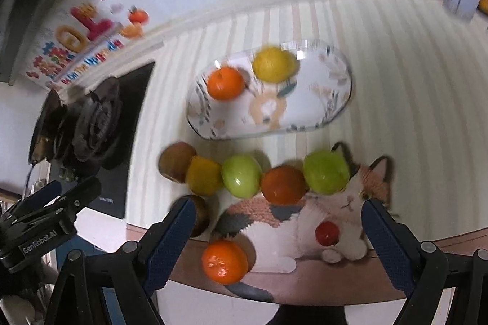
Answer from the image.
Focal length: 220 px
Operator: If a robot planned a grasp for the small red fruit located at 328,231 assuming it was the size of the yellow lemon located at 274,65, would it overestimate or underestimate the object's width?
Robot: Overestimate.
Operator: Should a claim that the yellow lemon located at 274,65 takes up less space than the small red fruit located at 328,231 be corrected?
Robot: Yes.
